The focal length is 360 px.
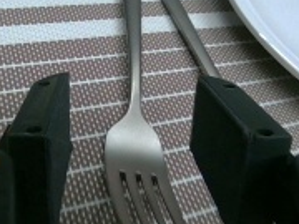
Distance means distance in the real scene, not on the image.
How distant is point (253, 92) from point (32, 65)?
10.4cm

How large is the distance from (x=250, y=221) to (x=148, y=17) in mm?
129

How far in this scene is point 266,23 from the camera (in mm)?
200

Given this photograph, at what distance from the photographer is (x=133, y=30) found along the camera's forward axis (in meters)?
0.173

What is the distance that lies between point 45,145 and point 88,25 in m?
0.110

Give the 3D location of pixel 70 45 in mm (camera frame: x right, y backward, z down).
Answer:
(-36, -161, -30)

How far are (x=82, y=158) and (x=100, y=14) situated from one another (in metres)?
0.080

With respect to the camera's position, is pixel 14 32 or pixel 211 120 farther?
pixel 14 32

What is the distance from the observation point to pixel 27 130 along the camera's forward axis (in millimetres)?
74

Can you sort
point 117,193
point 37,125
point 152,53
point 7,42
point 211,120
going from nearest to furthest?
point 37,125 < point 211,120 < point 117,193 < point 7,42 < point 152,53

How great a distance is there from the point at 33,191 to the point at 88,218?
51 mm

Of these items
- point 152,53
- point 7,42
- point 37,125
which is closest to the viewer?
point 37,125

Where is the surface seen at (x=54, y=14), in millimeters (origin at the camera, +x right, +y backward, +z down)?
(-47, -169, -48)

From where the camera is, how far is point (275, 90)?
18.6 cm

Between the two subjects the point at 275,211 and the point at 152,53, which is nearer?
the point at 275,211

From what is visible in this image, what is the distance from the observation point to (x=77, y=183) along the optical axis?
0.128m

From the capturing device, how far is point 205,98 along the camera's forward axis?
0.100m

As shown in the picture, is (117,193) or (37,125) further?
(117,193)

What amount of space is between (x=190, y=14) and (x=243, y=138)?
133mm

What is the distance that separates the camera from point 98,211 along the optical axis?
125 mm

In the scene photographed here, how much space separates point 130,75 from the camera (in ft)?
0.526

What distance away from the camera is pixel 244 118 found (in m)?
0.084

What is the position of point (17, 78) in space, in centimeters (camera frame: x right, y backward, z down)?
(-5.5, -14.3, -1.4)
